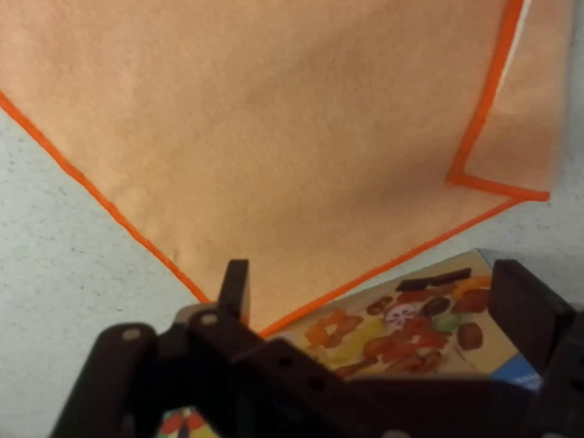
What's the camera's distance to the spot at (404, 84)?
222 mm
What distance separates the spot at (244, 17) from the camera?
201 mm
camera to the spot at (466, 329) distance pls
243 mm
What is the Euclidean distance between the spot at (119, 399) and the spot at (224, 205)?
170 mm
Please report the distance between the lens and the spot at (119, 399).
87 mm
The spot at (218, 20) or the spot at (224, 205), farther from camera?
the spot at (224, 205)
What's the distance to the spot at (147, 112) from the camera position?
221 mm
